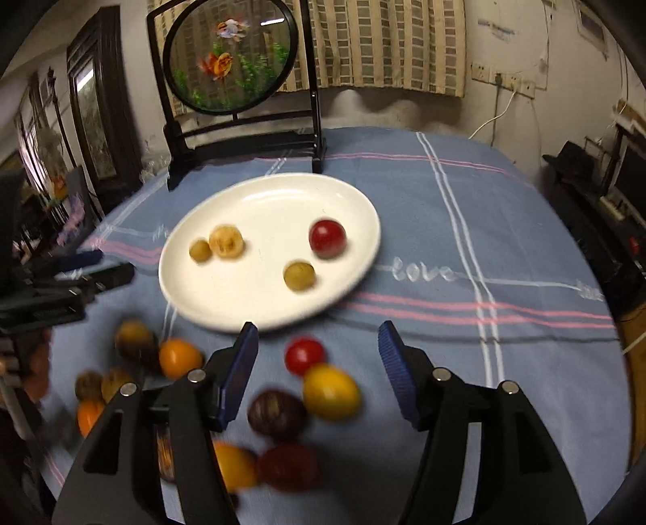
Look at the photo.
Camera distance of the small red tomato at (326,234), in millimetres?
around 239 mm
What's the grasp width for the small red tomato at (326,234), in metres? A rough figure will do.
around 0.04 m
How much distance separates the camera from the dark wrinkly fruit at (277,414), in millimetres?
around 143 mm
